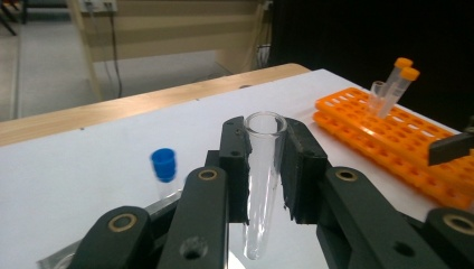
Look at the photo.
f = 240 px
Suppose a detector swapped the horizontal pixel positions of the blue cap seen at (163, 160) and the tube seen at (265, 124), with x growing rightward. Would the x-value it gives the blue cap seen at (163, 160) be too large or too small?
too large
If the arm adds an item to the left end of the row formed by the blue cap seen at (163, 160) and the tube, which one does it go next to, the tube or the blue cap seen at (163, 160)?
the blue cap
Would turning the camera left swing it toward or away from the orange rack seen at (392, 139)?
away from
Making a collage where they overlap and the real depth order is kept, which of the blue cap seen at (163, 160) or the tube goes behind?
the blue cap
